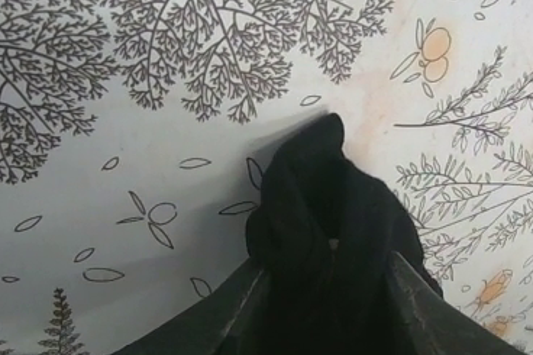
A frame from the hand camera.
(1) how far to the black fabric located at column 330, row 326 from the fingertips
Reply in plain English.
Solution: The black fabric located at column 330, row 326 lies roughly 23 millimetres from the fingertips.
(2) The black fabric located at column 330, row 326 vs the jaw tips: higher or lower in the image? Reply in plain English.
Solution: The black fabric located at column 330, row 326 is lower in the image.
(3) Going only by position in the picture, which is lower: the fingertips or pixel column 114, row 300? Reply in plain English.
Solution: In the picture, pixel column 114, row 300 appears lower than the fingertips.
